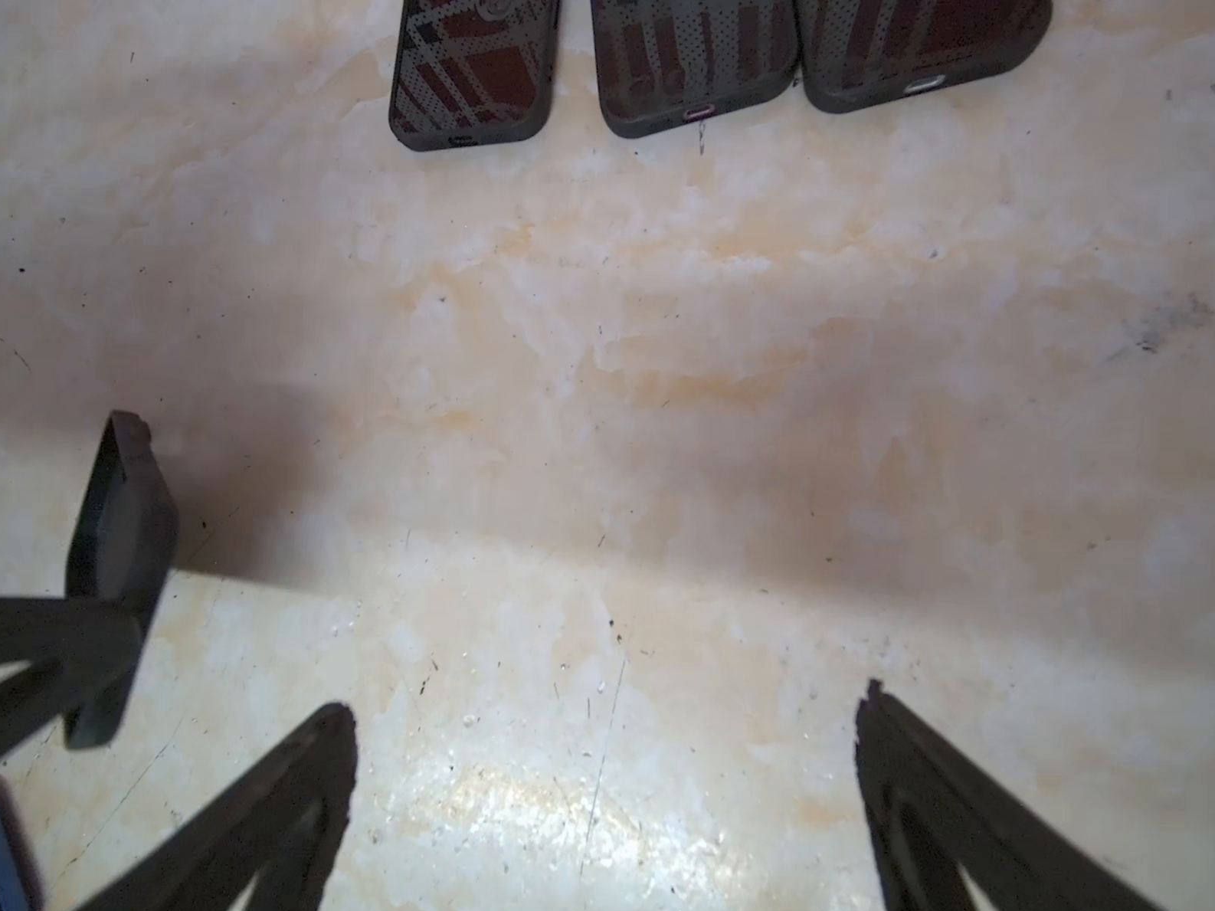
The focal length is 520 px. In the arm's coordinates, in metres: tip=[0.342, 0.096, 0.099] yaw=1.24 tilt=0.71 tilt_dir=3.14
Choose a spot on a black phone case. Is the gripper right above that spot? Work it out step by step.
Black phone case: pixel (879, 49)
Going straight down, the gripper lands at: (668, 658)
Offset right in the picture ≈ 0.080 m
Offset up in the picture ≈ 0.189 m
Picture right, in the arm's axes = (cos(yaw), sin(yaw)) = (cos(1.24), sin(1.24)) = (0.325, 0.946)
Picture up, in the arm's axes = (-sin(yaw), cos(yaw)) = (-0.946, 0.325)
Move = offset right · picture right + offset up · picture up = 0.080 · (0.325, 0.946) + 0.189 · (-0.946, 0.325) = (-0.153, 0.137) m
New position = tip + move = (0.342, 0.096) + (-0.153, 0.137) = (0.189, 0.233) m
Distance to move = √((-0.153)² + 0.137²) = 0.205 m
Lined up (within 0.02 m)? 0.205 ≥ 0.02, so no
